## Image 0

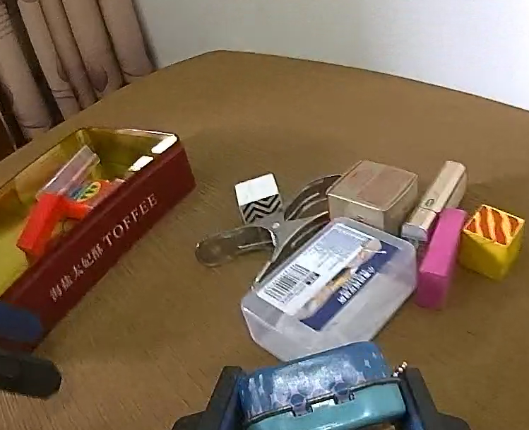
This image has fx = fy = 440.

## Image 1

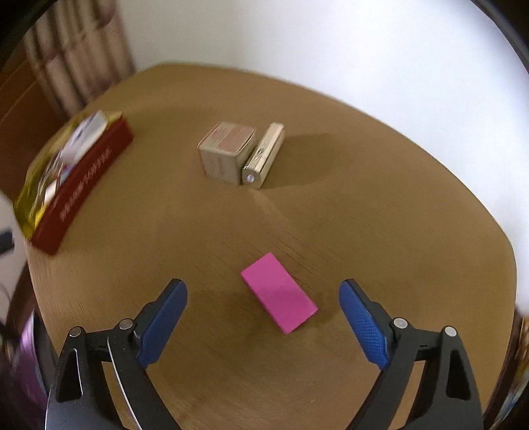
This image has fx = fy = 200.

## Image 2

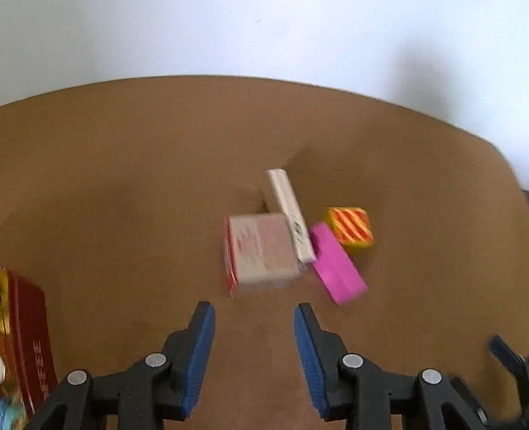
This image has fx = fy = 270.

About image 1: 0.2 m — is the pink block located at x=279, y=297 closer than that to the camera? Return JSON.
{"value": true}
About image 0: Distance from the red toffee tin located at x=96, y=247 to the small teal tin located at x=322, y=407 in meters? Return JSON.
{"value_m": 0.272}
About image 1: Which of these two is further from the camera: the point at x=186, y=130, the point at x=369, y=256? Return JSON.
{"value": "point at x=186, y=130"}
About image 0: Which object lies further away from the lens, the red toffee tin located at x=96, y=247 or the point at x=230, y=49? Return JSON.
{"value": "point at x=230, y=49"}
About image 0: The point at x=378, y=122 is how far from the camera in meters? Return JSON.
{"value_m": 0.418}
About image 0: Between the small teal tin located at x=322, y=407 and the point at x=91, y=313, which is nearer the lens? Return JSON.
{"value": "small teal tin located at x=322, y=407"}
